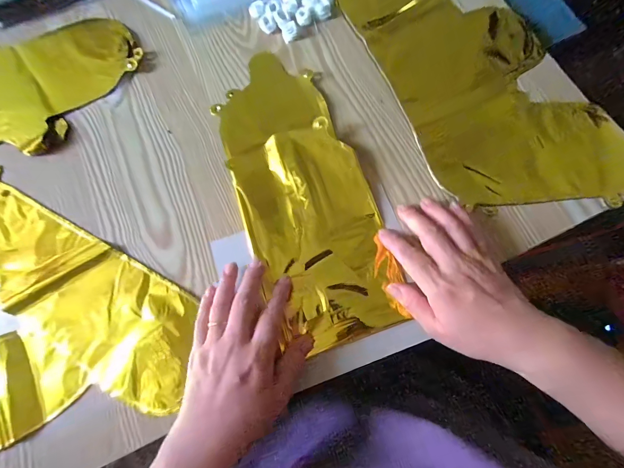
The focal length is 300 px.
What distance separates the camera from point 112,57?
0.37 m

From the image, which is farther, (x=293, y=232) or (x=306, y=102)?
(x=306, y=102)

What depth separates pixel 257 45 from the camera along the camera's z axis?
377 mm

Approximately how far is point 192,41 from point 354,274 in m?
0.35

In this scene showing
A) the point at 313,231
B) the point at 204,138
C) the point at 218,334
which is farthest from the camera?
the point at 204,138

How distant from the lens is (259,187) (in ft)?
1.05

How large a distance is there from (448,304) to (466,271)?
31mm

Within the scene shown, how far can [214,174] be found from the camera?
332 millimetres

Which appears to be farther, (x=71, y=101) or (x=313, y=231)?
(x=71, y=101)

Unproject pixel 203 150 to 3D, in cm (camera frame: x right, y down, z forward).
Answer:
(-12.3, -9.4, 34.0)

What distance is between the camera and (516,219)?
0.31 meters

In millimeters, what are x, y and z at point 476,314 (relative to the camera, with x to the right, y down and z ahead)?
(132, 65, 240)

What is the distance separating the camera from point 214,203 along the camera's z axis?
32.4 cm

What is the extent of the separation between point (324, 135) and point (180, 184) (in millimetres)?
168

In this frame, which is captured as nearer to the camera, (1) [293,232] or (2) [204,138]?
(1) [293,232]

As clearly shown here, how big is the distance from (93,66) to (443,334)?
19.30 inches

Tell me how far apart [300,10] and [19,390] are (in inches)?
19.93

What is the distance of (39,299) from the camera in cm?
29.7

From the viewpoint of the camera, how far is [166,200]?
326mm

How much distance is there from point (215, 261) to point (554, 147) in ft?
1.36

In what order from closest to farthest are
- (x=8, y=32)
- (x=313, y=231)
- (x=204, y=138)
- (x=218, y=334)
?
(x=218, y=334), (x=313, y=231), (x=204, y=138), (x=8, y=32)

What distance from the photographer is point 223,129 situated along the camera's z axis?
0.34 meters

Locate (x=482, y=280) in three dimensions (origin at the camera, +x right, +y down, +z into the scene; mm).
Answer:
(140, 39, 246)
